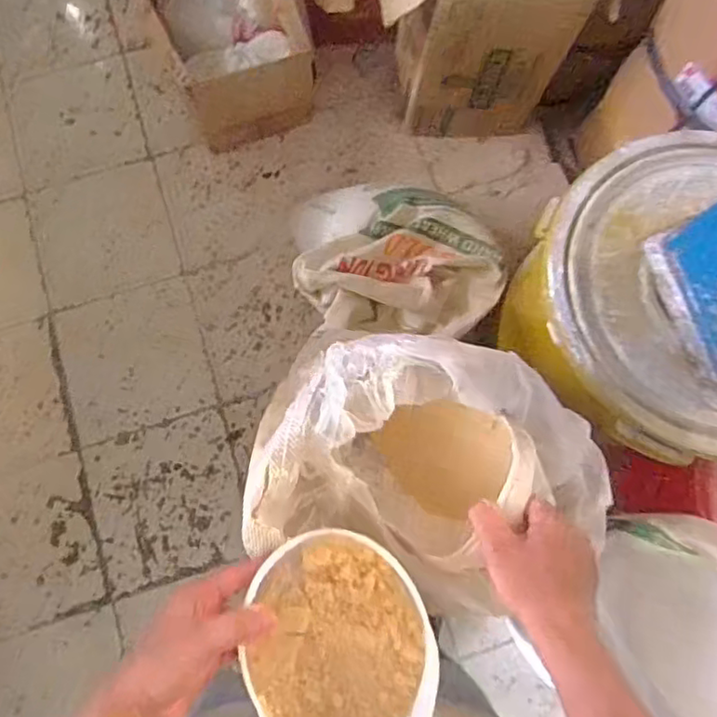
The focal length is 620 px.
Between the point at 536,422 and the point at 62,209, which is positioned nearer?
the point at 536,422

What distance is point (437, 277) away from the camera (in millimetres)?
1124

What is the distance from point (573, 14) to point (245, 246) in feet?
2.632

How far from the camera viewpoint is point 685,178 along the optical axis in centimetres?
88.7

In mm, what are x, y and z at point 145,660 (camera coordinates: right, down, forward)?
(-153, 214, 453)

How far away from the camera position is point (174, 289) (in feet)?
4.470

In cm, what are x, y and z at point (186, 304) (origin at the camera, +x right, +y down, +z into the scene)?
(-38.9, -12.4, 135.6)

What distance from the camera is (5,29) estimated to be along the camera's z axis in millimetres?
1447

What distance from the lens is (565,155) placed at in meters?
1.425

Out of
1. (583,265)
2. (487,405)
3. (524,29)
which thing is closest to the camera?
(487,405)

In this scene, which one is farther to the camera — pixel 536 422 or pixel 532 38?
pixel 532 38

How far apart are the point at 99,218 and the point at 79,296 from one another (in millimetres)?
189

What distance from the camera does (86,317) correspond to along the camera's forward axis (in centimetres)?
134.3

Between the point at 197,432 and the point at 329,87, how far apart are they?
2.844 feet

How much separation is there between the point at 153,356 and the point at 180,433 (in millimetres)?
182

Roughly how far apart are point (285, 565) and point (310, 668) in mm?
80

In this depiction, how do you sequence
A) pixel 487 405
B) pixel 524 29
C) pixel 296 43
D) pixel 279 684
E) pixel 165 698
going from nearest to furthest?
pixel 165 698, pixel 279 684, pixel 487 405, pixel 524 29, pixel 296 43

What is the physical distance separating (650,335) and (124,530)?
1.033m

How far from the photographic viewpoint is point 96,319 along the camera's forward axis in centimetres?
134.4

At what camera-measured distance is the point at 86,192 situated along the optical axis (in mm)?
1390

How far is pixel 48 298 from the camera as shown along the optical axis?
1.342 meters

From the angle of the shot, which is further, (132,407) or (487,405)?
(132,407)

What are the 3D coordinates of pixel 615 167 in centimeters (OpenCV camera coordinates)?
(35.9, -27.1, 87.6)
